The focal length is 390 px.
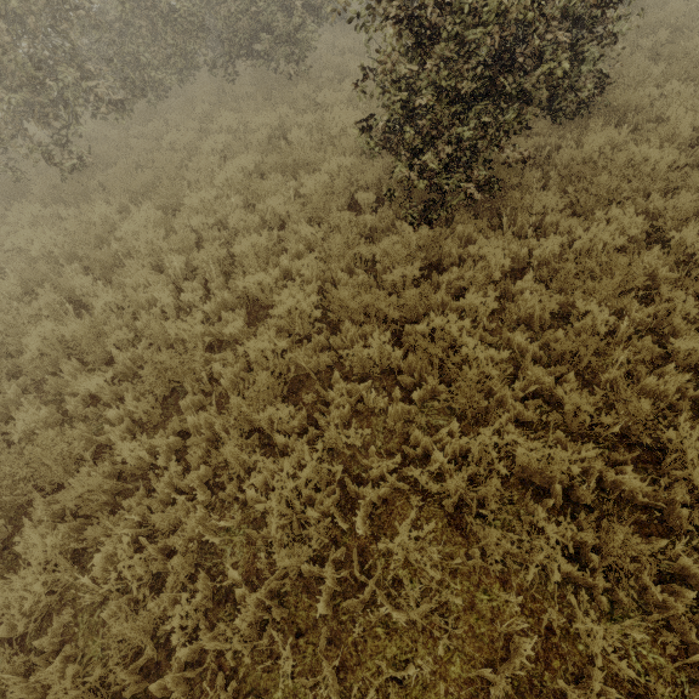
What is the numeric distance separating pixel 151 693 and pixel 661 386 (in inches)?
219

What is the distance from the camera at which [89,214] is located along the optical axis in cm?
748

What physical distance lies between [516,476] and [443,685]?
6.20 ft

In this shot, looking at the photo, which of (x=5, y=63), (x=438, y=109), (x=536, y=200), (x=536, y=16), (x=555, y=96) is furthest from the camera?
(x=5, y=63)

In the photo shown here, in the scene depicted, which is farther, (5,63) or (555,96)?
(5,63)

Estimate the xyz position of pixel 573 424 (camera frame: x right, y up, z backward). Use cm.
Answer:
(231, -78, -411)

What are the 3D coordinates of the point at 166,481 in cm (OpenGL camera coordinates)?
(-203, -146, -424)

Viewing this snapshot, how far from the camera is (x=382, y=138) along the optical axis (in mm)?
5962

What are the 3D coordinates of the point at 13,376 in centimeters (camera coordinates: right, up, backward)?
(-525, -43, -589)

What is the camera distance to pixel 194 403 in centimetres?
497

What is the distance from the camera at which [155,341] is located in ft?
18.6

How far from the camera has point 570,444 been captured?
3959mm

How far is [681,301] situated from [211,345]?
19.4 feet

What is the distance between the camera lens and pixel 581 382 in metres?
4.55

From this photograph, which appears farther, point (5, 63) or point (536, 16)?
point (5, 63)

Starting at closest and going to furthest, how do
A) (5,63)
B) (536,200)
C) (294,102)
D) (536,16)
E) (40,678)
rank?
1. (40,678)
2. (536,16)
3. (536,200)
4. (5,63)
5. (294,102)

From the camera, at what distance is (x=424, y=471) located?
3.87m

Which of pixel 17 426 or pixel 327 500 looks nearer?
pixel 327 500

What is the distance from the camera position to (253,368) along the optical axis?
534cm

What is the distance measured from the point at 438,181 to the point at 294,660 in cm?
541

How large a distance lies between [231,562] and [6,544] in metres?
2.75

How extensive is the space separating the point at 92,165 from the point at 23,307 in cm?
490

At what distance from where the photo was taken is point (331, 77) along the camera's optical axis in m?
10.9
